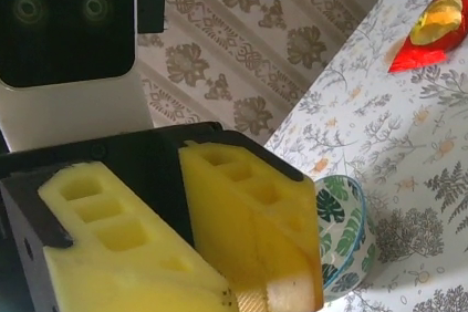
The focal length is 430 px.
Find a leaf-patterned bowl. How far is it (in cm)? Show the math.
Location: (346, 227)
Edges: (342, 175), (350, 290)
Span in the image = √((350 - 342)² + (290 - 175)²) = 115 px
True span ≈ 9.8 cm
Depth = focal length × true span / span in the image = 430 × 9.8 / 115 = 36.6 cm
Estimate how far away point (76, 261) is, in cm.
8.1
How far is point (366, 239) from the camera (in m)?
0.328
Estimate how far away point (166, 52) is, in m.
0.663
